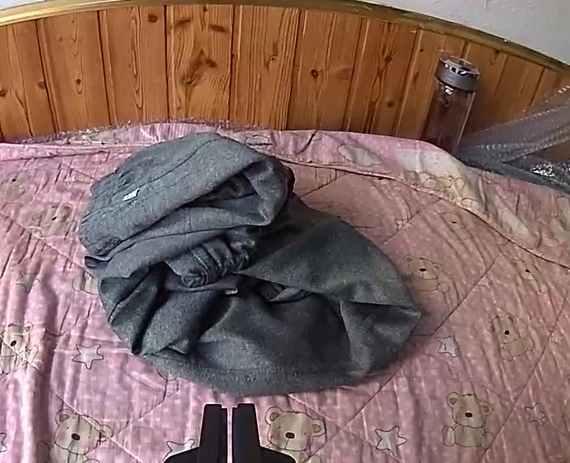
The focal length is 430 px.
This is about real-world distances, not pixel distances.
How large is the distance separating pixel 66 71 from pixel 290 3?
0.326m

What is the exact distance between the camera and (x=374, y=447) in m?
0.320

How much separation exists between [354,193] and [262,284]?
0.744 feet

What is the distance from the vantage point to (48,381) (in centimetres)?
31.6

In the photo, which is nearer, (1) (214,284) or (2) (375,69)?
(1) (214,284)

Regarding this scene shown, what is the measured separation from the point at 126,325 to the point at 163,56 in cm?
40.0

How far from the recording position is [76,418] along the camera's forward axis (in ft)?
0.978

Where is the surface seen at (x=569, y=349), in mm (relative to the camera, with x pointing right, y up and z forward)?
(353, -122, 431)

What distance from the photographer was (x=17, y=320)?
0.356 metres

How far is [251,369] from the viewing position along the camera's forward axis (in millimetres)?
339

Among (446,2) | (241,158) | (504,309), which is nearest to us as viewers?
(241,158)

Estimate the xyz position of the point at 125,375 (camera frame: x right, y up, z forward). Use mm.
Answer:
(-135, -121, 335)

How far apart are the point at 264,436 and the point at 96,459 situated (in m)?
0.136

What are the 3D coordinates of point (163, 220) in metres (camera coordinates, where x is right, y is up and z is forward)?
(-0.101, 0.011, 0.356)

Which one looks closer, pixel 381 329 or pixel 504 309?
pixel 381 329

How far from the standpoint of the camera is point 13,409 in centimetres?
29.1

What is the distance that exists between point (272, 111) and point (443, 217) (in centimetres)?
29.4

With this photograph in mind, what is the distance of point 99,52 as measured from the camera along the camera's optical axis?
1.750ft

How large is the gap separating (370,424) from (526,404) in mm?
180

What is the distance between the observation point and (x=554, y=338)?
0.440m

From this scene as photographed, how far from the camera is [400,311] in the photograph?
0.392 metres

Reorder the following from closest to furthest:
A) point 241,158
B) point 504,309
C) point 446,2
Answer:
point 241,158 → point 504,309 → point 446,2

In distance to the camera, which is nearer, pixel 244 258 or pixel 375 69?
pixel 244 258
